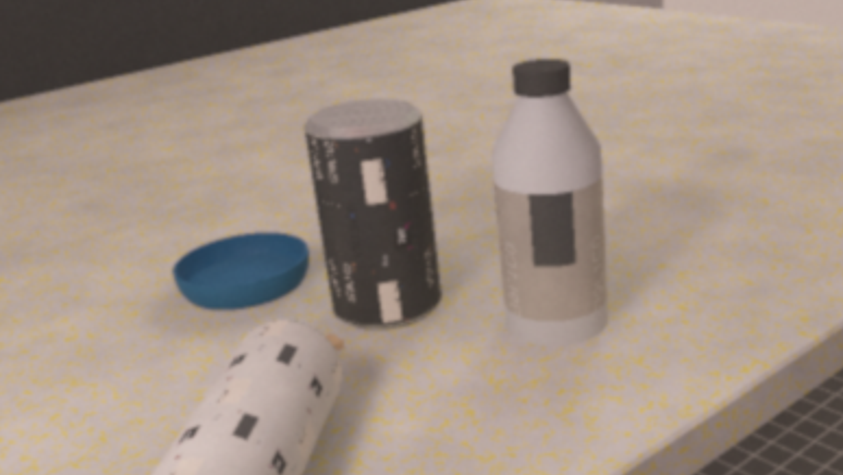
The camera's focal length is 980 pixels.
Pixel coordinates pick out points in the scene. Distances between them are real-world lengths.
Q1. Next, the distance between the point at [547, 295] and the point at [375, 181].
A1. 11.1 centimetres.

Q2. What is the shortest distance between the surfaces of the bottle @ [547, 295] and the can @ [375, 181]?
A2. 4.3 centimetres.

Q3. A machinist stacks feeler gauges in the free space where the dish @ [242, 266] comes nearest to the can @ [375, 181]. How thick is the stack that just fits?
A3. 3.4 centimetres.

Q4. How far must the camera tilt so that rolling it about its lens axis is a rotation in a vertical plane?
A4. 22 degrees.

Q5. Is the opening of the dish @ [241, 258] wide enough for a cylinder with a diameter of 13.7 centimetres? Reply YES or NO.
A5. NO.

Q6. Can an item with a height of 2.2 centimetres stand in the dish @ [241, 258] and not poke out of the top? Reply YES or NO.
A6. NO.

